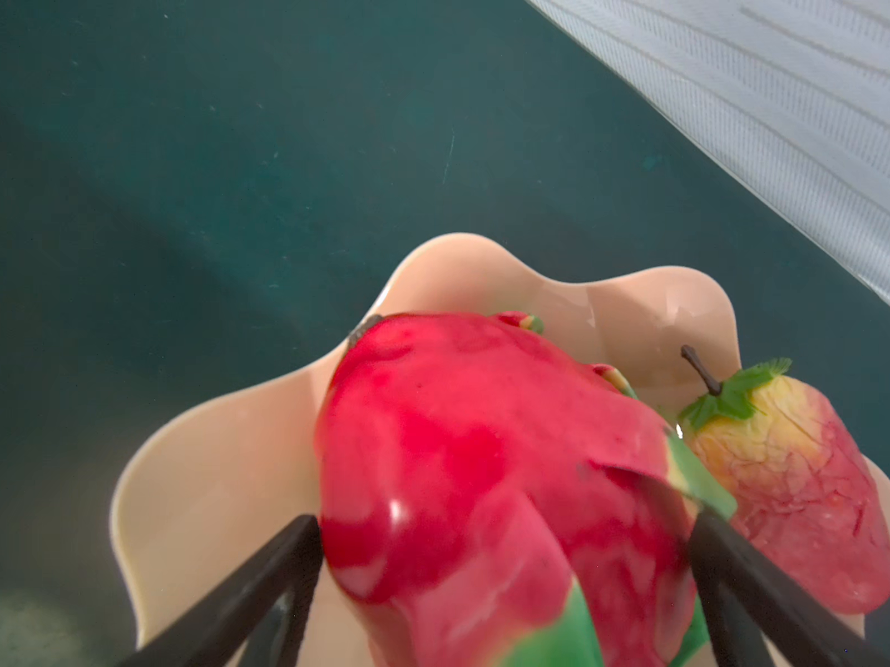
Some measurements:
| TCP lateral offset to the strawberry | Right 8.9 centimeters. |
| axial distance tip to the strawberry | 1.8 centimeters. |
